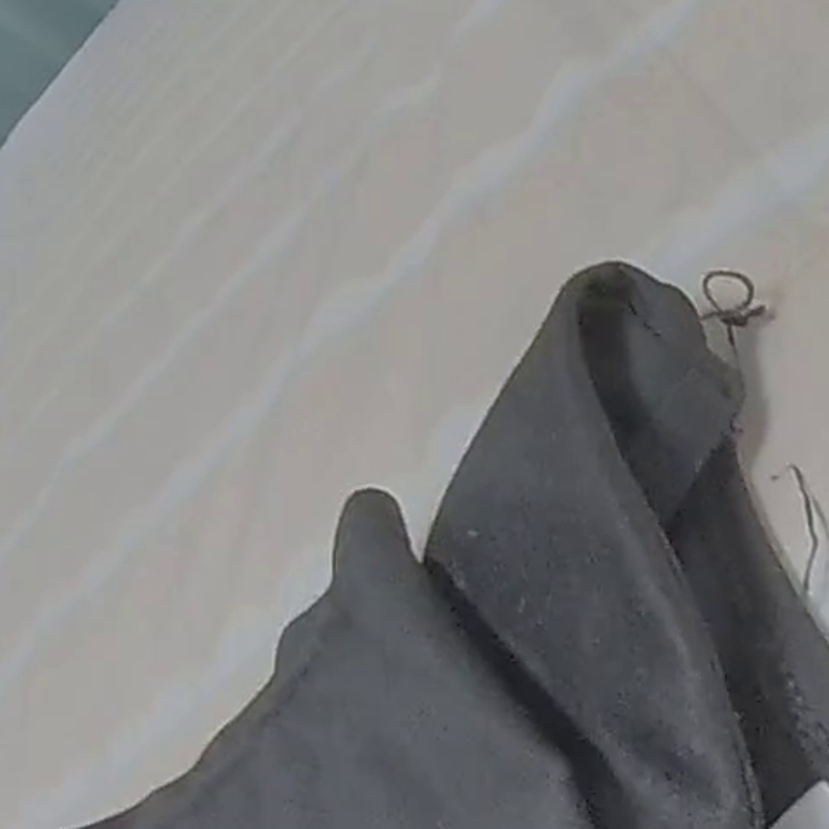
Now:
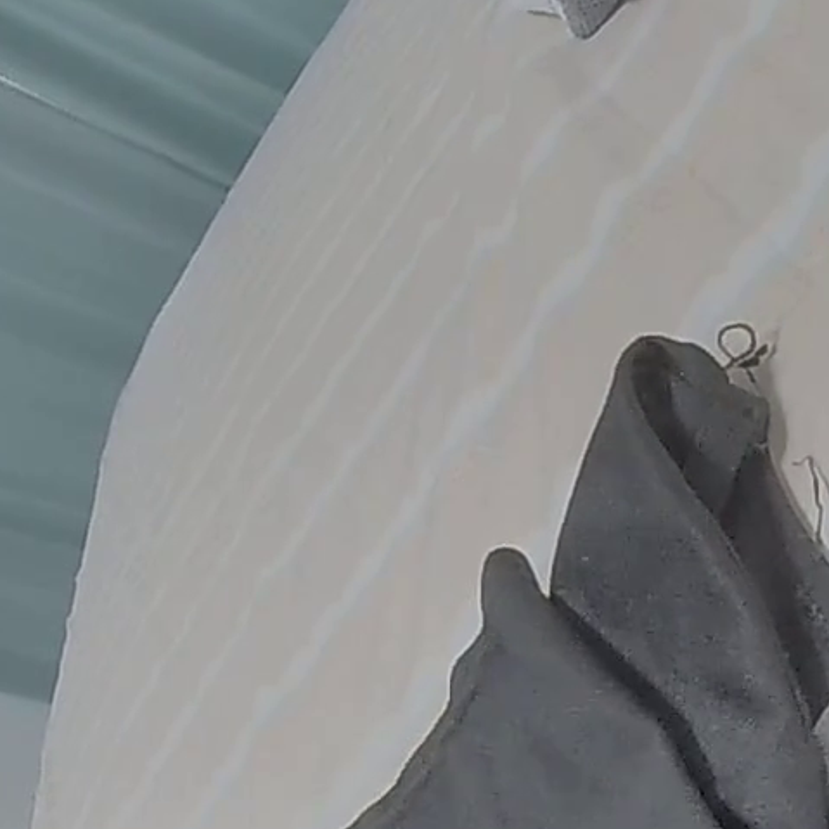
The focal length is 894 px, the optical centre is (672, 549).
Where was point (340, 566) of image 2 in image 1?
[161, 461]
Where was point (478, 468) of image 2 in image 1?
[344, 379]
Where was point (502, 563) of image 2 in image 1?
[369, 508]
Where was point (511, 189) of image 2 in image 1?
[442, 45]
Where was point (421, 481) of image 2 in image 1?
[272, 379]
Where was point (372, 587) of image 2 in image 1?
[196, 498]
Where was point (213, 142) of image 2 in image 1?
out of view
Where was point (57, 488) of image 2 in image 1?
out of view
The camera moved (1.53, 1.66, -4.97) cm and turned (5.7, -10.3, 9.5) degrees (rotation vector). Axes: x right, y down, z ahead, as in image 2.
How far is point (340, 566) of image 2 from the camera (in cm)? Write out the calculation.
In image 1: (161, 461)
Lens distortion: too large to triangulate
Depth by eye ≈ 35.5 cm
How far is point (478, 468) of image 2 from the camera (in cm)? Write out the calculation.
In image 1: (344, 379)
Lens distortion: too large to triangulate
Depth by eye ≈ 29.2 cm
